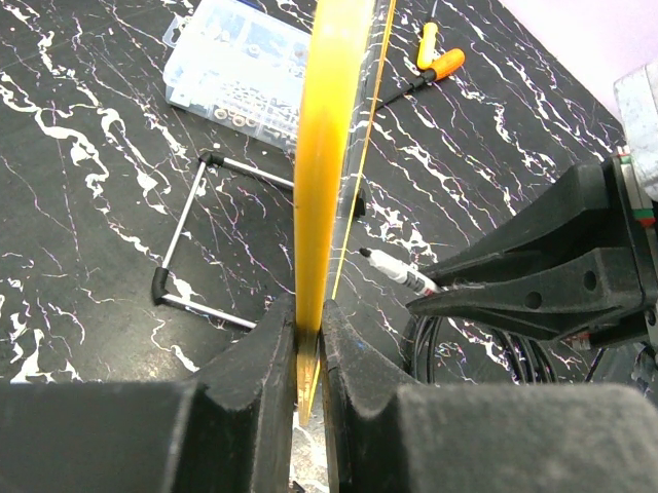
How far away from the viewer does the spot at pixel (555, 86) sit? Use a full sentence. The range from the camera to the spot at pixel (555, 86) is 0.714 m.
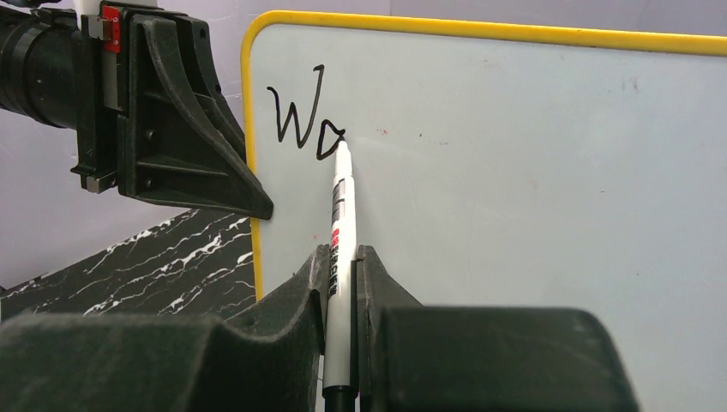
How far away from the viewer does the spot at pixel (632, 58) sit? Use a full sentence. The range from the camera to the spot at pixel (632, 58) is 0.134 m.
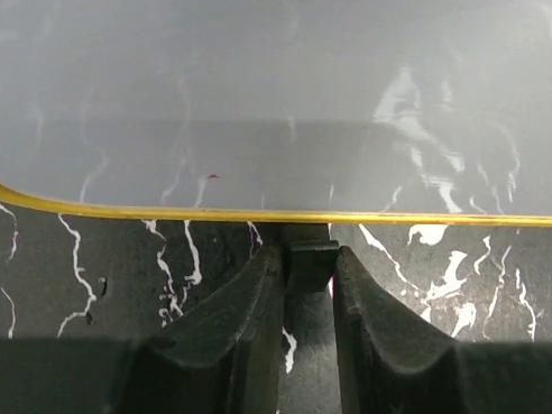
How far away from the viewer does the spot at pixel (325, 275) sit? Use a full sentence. The range from the camera to the spot at pixel (325, 275) is 0.146 m.
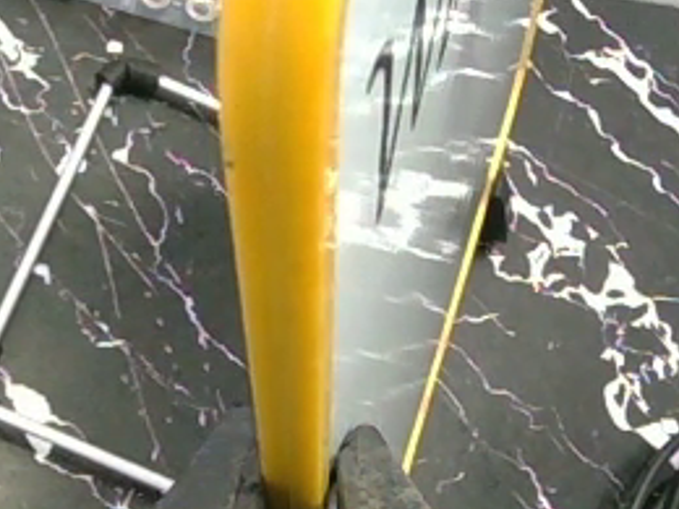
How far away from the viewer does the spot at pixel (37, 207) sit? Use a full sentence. The range from the camera to the spot at pixel (37, 207) is 0.407 m.
